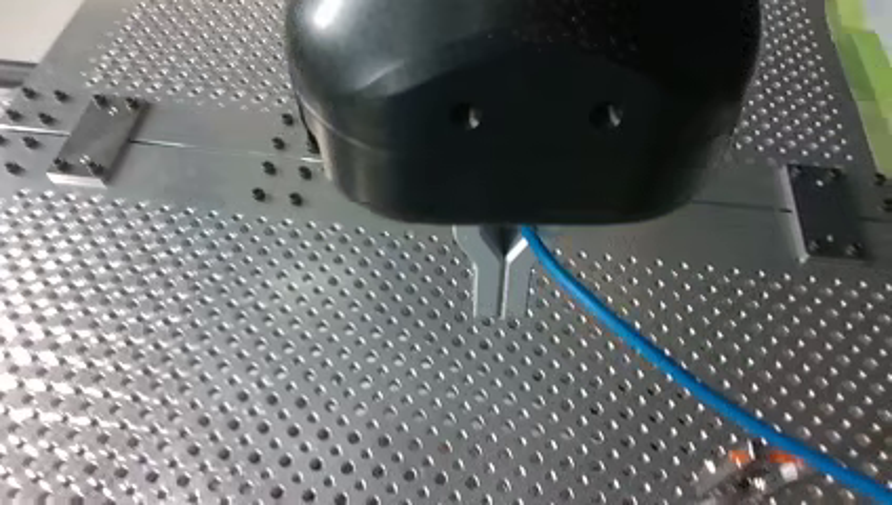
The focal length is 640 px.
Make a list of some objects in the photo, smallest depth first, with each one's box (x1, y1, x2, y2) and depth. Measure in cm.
- metal bracket plate: [783, 164, 869, 261], 53.4 cm
- metal bracket plate: [46, 95, 147, 187], 55.8 cm

